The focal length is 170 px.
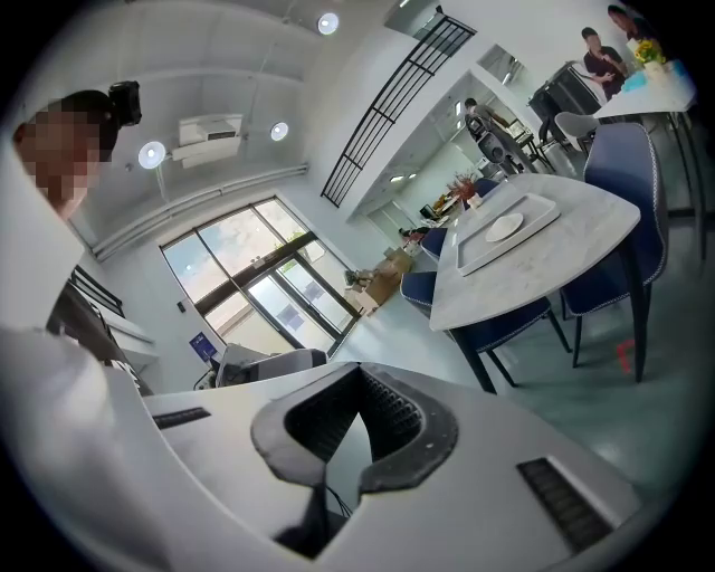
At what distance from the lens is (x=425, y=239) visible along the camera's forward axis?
3.755 feet

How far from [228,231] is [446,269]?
4.757 m

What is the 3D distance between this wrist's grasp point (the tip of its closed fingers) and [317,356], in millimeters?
51

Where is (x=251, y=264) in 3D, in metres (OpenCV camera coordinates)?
(-2.481, -0.374, 3.491)

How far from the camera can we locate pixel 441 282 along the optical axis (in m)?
0.640

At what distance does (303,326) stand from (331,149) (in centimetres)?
492.0

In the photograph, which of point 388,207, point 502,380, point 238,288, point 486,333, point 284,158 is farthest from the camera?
point 388,207

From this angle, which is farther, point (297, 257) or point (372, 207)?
point (372, 207)

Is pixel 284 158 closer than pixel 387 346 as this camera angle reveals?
No

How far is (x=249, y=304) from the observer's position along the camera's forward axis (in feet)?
10.444

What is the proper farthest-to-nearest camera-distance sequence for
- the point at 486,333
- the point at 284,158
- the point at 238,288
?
the point at 284,158 > the point at 238,288 > the point at 486,333

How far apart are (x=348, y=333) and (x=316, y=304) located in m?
1.023

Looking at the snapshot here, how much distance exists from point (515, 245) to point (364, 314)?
393.8 cm

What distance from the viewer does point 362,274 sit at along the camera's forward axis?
13.253 ft

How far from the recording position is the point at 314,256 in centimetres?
448.5

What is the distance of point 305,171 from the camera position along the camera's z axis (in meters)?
5.023

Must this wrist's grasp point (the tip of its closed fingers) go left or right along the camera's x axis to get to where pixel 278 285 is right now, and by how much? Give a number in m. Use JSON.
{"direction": "left", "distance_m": 1.846}

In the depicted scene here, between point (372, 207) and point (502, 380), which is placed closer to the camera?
point (502, 380)

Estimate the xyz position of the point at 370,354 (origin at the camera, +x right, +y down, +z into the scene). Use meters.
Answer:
(0.164, 1.164, 2.514)

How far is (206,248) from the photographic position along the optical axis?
9.867 feet

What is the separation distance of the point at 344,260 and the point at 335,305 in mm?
1340

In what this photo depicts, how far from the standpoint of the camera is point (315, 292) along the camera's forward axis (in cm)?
405.5

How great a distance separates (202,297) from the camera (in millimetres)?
2629

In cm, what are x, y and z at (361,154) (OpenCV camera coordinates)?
(4.2, -341.1, 396.1)

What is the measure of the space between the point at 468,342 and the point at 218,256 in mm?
4523

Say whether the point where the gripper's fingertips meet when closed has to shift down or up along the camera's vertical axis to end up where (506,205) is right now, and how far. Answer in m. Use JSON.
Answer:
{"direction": "up", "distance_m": 0.409}

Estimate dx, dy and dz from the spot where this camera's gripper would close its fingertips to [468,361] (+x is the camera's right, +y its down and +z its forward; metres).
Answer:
(0.381, 0.226, 0.383)
